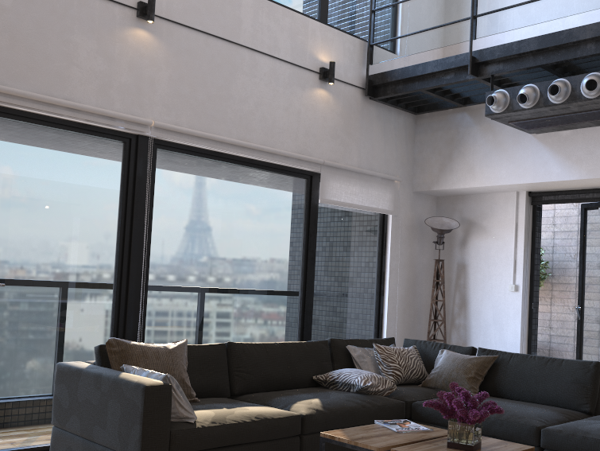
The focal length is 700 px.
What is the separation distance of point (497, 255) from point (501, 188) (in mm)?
660

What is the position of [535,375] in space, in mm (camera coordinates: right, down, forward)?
(1643, 1049, 4820)

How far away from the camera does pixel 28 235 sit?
14.3ft

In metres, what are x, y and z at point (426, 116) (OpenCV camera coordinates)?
(1.21, -1.04, 6.74)

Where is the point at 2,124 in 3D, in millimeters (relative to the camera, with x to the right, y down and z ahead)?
(-1754, -594, 4280)

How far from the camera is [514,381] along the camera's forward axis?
491cm

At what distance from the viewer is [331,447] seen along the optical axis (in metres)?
4.21

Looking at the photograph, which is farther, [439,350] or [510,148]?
[510,148]

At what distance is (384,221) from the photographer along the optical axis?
6.57m

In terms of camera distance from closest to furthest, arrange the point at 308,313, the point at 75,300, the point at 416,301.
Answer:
the point at 75,300, the point at 308,313, the point at 416,301

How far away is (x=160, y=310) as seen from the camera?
195 inches

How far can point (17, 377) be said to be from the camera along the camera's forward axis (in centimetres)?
429

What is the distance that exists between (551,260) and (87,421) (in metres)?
7.30

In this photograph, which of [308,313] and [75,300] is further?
[308,313]

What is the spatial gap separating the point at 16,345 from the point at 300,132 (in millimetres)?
2715

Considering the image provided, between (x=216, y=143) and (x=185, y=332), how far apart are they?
1.39 metres

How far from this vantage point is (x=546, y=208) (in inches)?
377

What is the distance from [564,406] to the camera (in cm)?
461

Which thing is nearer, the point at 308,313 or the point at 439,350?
the point at 439,350

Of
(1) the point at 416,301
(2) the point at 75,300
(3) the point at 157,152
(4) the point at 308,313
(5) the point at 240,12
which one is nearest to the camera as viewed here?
(2) the point at 75,300

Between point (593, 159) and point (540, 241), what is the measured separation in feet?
3.97

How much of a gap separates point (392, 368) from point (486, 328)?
5.42 feet

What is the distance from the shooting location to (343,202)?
6102mm
